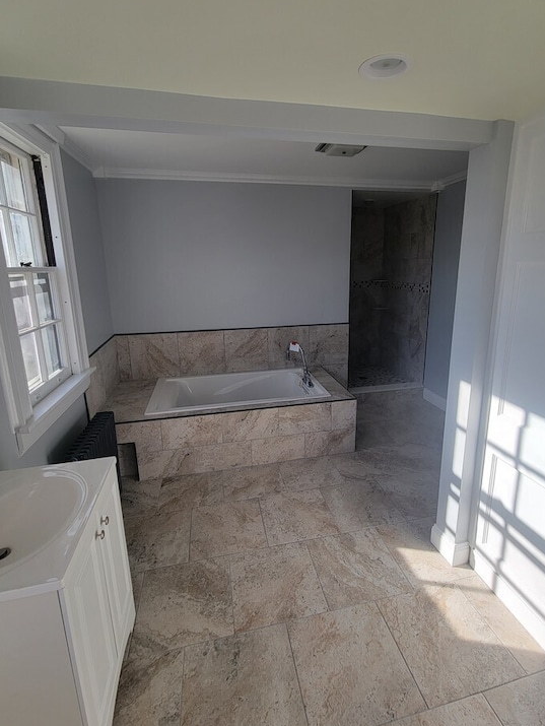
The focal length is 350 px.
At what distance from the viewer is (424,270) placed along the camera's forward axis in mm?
4055

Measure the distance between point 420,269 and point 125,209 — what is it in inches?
131

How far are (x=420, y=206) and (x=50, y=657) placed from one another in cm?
467

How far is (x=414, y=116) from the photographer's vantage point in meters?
1.36

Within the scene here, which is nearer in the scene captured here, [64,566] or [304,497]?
[64,566]

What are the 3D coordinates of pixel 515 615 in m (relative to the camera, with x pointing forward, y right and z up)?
(1.71, 1.18, -1.21)

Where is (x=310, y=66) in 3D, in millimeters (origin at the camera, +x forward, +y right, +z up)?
(1022, 119, 923)

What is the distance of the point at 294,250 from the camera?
3649mm

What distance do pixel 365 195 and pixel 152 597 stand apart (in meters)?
4.12

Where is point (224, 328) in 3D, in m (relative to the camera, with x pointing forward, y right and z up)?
(3.70, -0.49, 0.38)

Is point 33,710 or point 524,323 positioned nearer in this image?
point 33,710

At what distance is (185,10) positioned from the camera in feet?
2.60

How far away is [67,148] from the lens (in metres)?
2.46

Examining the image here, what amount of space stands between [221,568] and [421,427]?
2387mm

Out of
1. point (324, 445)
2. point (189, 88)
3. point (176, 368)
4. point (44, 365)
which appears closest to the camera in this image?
point (189, 88)

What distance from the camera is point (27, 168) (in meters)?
2.09

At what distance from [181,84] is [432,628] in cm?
249

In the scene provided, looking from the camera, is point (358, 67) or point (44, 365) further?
point (44, 365)

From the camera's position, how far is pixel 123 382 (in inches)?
140

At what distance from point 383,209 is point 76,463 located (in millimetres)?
4930

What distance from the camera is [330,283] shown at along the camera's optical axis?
380 cm

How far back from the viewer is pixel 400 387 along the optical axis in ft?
13.8

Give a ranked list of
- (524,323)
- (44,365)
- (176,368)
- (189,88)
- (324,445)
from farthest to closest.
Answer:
(176,368) → (324,445) → (44,365) → (524,323) → (189,88)
